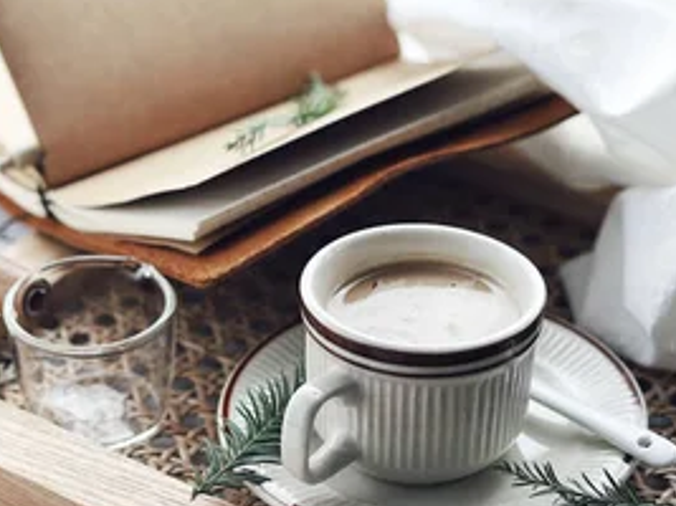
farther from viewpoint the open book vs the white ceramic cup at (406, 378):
open book
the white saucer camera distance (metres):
0.88
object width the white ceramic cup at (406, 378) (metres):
0.09
